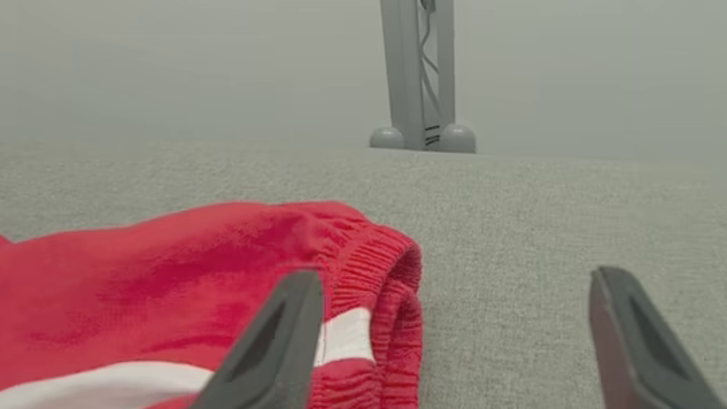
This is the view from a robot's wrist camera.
Prompt: Tell me the depth offset from the spot at 612,30 to the spot at 235,52. Report lengths in centimeters. A rough figure will do.
Response: 10 centimeters

Prompt: From the camera's point of view, is the spot at 7,389 or the spot at 97,86 farther away?
Response: The spot at 97,86

Prompt: Between the spot at 451,110 and the spot at 243,240, which is further from where the shot was taken?
Response: The spot at 451,110

Prompt: From this vantage point, how far off is the spot at 226,333? Report lengths in centimeters. A rough figure will do.
Response: 21 centimeters

Prompt: I need the actual distance from the spot at 226,333 to the spot at 97,86, not the on-screen one. Report lengths in centimeters. A rough figure will do.
Response: 64 centimeters

Prompt: Based on this photo, what's the distance between the spot at 612,30 and the spot at 243,240? Report lengths in centimeters. A rough figure will do.
Response: 51 centimeters

